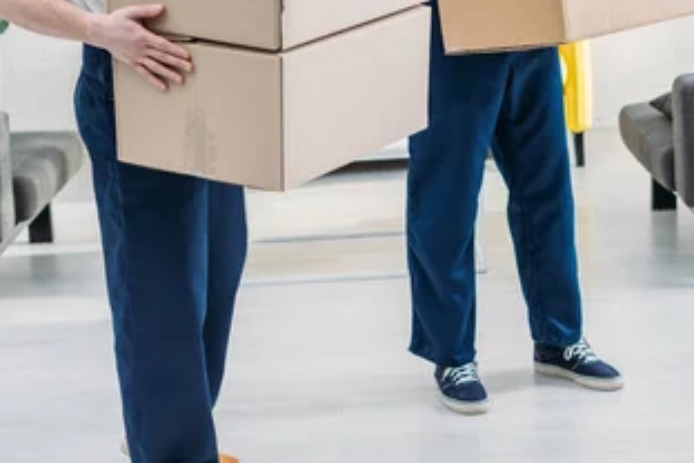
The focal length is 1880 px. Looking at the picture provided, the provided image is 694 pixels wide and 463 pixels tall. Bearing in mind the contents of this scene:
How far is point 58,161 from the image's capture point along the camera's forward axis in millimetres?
5011

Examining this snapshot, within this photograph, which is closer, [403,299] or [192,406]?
[192,406]

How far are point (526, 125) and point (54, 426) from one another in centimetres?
110

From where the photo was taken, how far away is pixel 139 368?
2990mm

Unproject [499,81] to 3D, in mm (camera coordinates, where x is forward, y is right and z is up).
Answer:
(3516, 285, 281)

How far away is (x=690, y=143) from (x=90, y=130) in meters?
1.98

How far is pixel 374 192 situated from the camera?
5.94 m

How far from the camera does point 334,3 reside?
2.69 metres

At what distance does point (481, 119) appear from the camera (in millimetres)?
3533

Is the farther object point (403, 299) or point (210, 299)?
point (403, 299)

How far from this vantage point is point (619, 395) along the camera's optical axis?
374cm

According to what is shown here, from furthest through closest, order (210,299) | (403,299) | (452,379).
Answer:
(403,299) > (452,379) > (210,299)

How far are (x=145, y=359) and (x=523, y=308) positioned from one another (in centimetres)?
163

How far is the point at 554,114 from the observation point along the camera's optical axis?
3618 millimetres

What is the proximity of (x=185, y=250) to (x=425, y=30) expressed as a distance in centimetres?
51

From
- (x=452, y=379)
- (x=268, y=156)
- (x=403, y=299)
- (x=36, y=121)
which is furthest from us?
(x=36, y=121)

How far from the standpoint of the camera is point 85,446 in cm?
361

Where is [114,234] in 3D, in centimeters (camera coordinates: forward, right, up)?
(293, -36, -1)

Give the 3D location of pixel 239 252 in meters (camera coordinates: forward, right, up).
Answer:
(3.15, -0.18, -0.04)

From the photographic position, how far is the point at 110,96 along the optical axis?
2.87 meters

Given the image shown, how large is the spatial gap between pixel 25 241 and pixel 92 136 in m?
2.55

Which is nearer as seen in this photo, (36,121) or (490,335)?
(490,335)

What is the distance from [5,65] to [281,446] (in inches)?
136
